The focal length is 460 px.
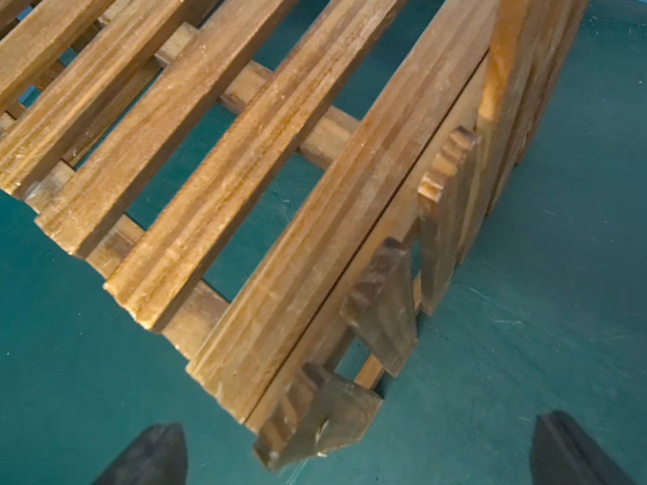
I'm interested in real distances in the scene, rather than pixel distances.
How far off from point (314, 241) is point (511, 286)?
0.180 meters

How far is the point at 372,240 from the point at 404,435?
0.530 ft

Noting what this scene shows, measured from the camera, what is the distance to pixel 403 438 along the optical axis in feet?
0.865

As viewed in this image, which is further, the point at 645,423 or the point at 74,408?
the point at 74,408

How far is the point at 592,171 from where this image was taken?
29.0 cm

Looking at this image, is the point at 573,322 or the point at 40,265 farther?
the point at 40,265

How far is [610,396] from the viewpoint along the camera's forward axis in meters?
0.251

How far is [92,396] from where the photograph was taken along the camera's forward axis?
305 millimetres

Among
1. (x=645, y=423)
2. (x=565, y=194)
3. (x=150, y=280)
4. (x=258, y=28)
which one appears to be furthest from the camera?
(x=565, y=194)

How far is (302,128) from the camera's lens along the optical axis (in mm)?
156

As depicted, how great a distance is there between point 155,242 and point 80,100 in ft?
0.203

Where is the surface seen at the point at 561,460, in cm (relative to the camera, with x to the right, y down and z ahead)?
(4.3, 3.6, 8.5)

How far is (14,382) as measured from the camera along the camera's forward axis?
0.317m

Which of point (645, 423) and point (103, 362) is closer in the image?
point (645, 423)

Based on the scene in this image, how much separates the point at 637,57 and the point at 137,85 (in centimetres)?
33.0

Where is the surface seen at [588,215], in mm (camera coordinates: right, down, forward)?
(167, -17, 282)

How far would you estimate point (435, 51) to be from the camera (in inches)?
6.16

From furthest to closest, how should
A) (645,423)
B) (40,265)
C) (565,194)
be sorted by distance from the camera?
(40,265) → (565,194) → (645,423)

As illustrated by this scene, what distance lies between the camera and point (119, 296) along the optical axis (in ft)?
0.487

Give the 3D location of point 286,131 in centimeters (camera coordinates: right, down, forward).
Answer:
(-1.3, -3.7, 15.7)

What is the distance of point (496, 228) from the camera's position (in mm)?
289

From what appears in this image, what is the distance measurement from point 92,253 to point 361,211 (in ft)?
0.313

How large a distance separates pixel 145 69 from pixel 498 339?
0.749ft
